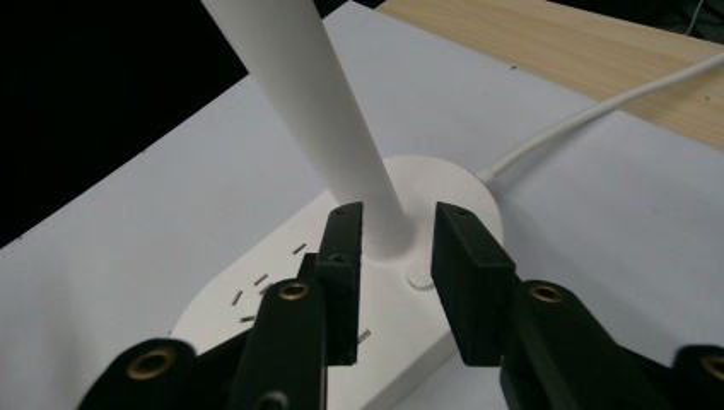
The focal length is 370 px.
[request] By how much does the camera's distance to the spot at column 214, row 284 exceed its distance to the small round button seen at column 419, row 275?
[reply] 0.036 metres
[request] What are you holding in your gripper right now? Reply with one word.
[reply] Nothing
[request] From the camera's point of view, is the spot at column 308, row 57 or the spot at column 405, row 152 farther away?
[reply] the spot at column 405, row 152
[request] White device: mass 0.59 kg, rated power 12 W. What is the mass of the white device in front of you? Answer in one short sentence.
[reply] The white device has a mass of 0.59 kg.
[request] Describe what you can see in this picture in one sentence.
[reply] Black gripper jaws are open above a white device with a slanted post, socket slots, a button and a cord, resting on a pale surface.
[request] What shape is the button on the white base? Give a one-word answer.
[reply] Round
